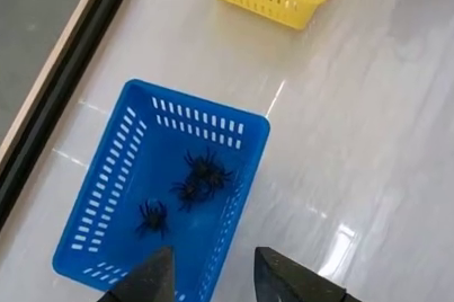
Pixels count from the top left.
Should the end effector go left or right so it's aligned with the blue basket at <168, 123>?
left
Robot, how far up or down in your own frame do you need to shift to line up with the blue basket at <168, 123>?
0.4 in up
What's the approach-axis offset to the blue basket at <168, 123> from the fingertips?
8.5 in
